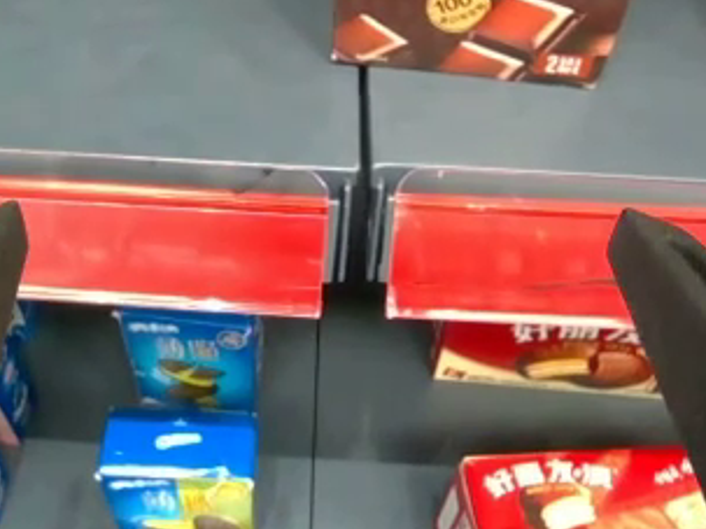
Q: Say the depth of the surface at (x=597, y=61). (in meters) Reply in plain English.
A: From where the picture was taken, the surface at (x=597, y=61) is about 0.252 meters away.
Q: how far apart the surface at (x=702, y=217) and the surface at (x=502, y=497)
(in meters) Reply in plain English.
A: Between the surface at (x=702, y=217) and the surface at (x=502, y=497), the distance is 0.297 meters.
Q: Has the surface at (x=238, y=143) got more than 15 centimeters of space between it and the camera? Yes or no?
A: yes
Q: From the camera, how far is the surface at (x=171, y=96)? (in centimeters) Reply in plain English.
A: From the lens, the surface at (x=171, y=96) is about 24.7 centimeters away.
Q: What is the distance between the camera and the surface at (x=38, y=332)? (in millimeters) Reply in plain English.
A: Relative to the camera, the surface at (x=38, y=332) sits at a depth of 648 millimeters.
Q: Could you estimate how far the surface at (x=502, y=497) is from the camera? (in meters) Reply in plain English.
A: Looking through the camera, the surface at (x=502, y=497) is about 0.484 meters away.
